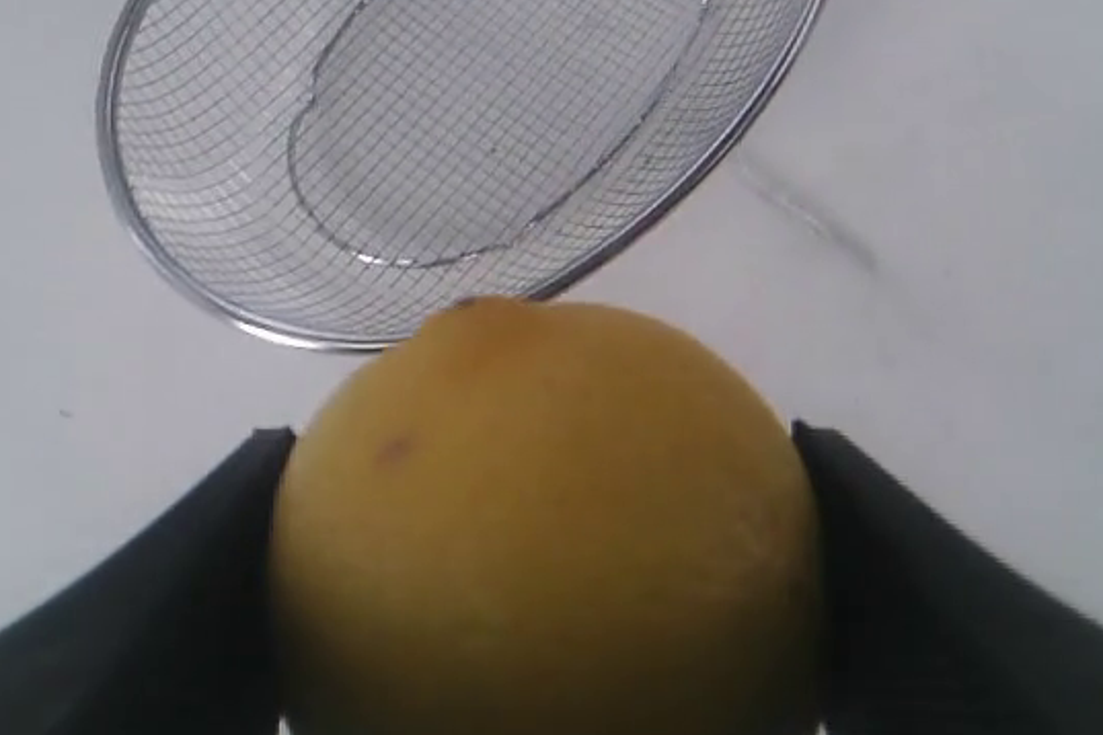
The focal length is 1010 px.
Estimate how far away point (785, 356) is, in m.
0.36
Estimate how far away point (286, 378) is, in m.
0.37
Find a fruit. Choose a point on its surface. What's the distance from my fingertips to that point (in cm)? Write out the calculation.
Where the fingertips would meet: pixel (546, 500), depth: about 12.0 cm
Fruit: pixel (547, 559), depth: about 8.2 cm
Forward = object depth - fingertip depth = 8.2 - 12.0 = -3.8 cm
Right of the fingertips: about 0.0 cm
Down from the fingertips: about -0.5 cm
Distance = sqrt(forward^2 + right^2 + down^2) = sqrt((-3.8)^2 + 0.0^2 + (-0.5)^2) = 3.8 cm
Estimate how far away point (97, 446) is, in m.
0.36
